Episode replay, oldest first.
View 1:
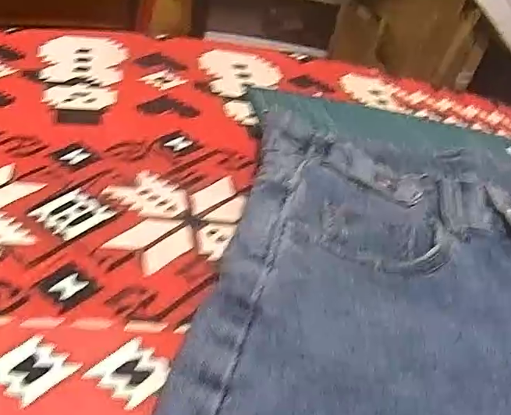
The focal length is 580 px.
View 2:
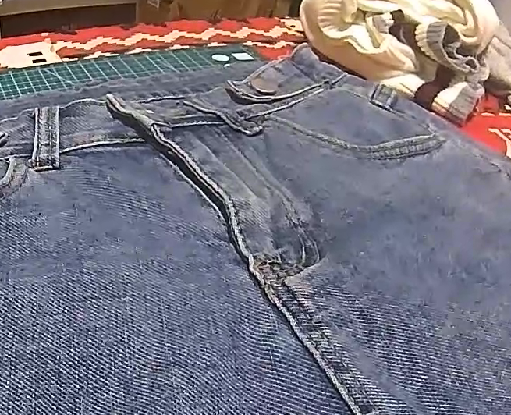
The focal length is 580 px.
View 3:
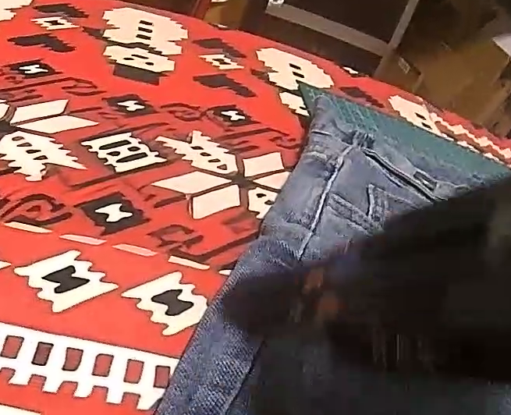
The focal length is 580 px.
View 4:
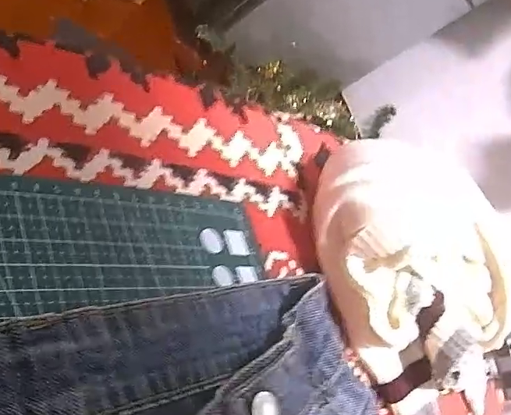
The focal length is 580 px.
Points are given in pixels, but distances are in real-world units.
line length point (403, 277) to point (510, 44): 147 cm.
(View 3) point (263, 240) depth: 27 cm.
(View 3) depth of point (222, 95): 40 cm.
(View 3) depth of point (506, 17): 153 cm.
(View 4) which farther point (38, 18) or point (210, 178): Point (38, 18).
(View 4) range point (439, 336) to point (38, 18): 104 cm.
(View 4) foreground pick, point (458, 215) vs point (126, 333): Point (126, 333).
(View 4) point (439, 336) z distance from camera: 34 cm.
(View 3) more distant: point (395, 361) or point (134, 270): Point (134, 270).
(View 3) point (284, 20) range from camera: 168 cm.
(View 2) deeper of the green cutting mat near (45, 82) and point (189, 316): The green cutting mat near (45, 82).
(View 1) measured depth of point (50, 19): 141 cm.
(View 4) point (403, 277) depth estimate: 33 cm.
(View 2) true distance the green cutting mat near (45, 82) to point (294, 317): 26 cm.
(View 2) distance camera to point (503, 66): 48 cm.
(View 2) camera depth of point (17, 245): 21 cm.
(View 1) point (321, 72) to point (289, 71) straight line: 4 cm.
